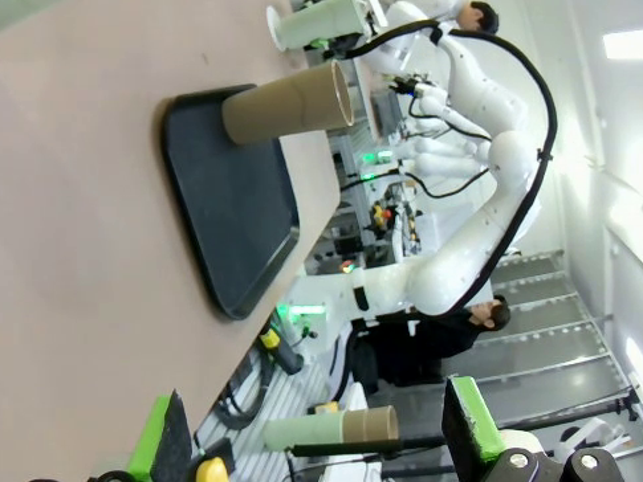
Point x=426, y=407 and point x=183, y=333: which one is nearer to the camera?
Point x=183, y=333
Given point x=473, y=352 and point x=406, y=192, return the one farther from the camera.
Point x=473, y=352
how far away is point x=576, y=171 from the camera in this shot
No need to be exact.
406 cm
